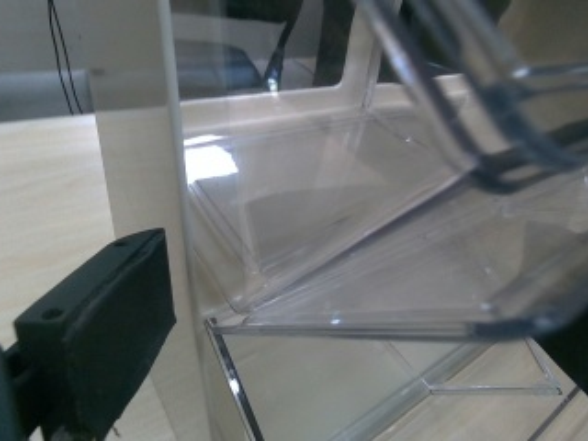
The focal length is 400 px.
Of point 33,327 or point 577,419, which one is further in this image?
point 577,419

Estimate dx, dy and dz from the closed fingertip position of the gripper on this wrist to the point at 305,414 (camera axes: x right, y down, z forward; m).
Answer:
(-0.006, 0.099, 0.104)

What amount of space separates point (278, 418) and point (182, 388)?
0.08m

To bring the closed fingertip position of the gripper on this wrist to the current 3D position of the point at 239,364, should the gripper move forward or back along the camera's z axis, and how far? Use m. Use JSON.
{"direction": "forward", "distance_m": 0.120}

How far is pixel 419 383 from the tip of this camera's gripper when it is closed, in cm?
17.1

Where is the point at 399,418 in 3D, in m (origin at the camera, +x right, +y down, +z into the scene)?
(0.060, 0.112, 0.224)

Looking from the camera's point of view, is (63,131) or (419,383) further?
(63,131)

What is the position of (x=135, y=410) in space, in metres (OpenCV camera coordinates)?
(-0.081, 0.097, 0.205)

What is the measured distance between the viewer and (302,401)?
22.2 cm

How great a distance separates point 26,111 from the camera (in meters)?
1.24

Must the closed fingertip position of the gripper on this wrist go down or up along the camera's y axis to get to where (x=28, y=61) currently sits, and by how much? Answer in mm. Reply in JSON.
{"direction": "up", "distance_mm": 503}

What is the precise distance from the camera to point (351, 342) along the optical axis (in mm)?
256

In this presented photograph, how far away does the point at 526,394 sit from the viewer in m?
0.25

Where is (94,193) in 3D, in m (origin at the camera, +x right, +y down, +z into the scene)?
(-0.159, -0.021, 0.320)

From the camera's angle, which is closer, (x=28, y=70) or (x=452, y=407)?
(x=452, y=407)

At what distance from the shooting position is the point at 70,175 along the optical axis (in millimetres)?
332

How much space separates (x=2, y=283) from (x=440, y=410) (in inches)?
10.81

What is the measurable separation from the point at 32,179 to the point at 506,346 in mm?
381

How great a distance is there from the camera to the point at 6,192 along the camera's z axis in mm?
305

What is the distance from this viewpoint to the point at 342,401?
0.742ft

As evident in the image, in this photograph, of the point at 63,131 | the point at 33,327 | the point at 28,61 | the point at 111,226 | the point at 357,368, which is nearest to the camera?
the point at 33,327

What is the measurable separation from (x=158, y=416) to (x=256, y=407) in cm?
5.0

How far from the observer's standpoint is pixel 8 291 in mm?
244

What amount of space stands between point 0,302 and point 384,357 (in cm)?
23.4

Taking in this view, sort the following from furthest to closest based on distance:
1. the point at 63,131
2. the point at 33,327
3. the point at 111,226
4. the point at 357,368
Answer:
the point at 63,131, the point at 111,226, the point at 357,368, the point at 33,327

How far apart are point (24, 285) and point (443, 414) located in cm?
26.5

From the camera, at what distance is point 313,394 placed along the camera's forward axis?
0.743ft
